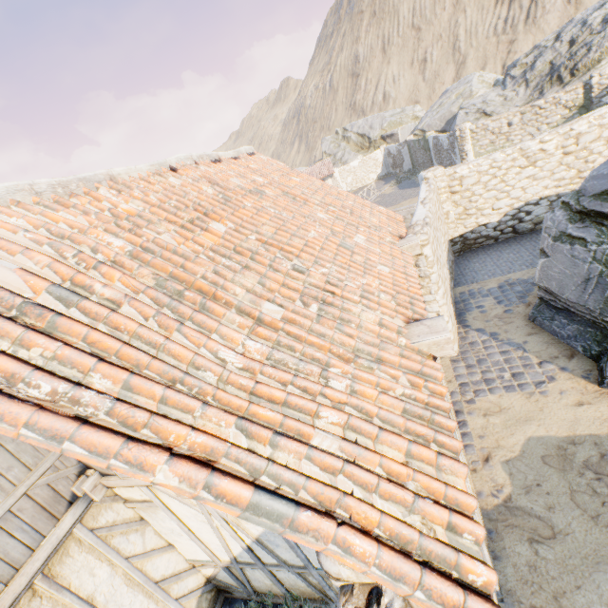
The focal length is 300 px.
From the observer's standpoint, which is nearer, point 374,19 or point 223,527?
point 223,527

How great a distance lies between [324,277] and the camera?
358 cm

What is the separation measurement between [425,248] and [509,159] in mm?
6569

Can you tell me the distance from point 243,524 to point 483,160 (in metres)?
11.6

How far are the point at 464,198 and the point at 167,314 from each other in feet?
36.6

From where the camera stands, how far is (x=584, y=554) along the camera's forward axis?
11.8ft

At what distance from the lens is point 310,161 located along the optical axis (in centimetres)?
6819

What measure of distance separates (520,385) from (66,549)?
7175 mm

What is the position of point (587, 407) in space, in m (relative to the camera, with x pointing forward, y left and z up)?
(4.96, -4.62, -1.68)

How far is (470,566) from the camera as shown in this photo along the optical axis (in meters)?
1.60

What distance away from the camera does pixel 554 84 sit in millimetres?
19297

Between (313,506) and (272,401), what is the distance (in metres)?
0.64

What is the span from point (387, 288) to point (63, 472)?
418 cm

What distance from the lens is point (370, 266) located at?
4.35 metres

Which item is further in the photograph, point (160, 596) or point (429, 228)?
point (429, 228)

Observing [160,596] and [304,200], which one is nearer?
[160,596]

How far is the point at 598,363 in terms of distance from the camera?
5.41 meters

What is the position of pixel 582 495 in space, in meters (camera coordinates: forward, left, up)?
(4.04, -3.70, -2.54)

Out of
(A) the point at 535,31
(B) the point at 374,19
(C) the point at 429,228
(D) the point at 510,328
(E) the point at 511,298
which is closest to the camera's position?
(C) the point at 429,228

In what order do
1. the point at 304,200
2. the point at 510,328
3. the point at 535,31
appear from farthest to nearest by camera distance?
the point at 535,31, the point at 510,328, the point at 304,200

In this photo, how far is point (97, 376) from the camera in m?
1.71

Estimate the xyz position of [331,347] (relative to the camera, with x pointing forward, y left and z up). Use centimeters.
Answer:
(259, -23, -37)

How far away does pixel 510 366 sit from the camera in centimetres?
623
